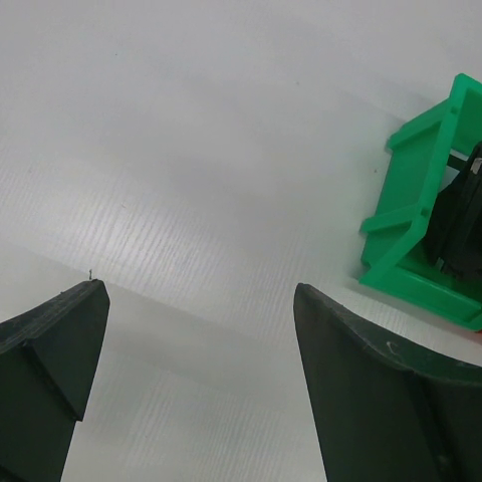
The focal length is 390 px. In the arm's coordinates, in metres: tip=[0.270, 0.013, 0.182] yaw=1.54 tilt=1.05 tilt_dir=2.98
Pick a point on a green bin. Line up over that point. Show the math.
Green bin: at (475, 114)
Going straight down, the gripper lands at: (161, 294)
Gap right in the picture ≈ 0.255 m
Gap up in the picture ≈ 0.152 m
Picture right, in the arm's axes = (cos(yaw), sin(yaw)) = (cos(1.54), sin(1.54)) = (0.031, 1.000)
Picture up, in the arm's axes = (-sin(yaw), cos(yaw)) = (-1.000, 0.031)
Move = gap right × picture right + gap up × picture up = 0.255 × (0.031, 1.000) + 0.152 × (-1.000, 0.031) = (-0.144, 0.260) m
New position = tip + move = (0.270, 0.013) + (-0.144, 0.260) = (0.126, 0.273) m
Distance to move = √((-0.144)² + 0.260²) = 0.297 m
Lined up to begin with (within 0.02 m)? 0.297 ≥ 0.02, so no
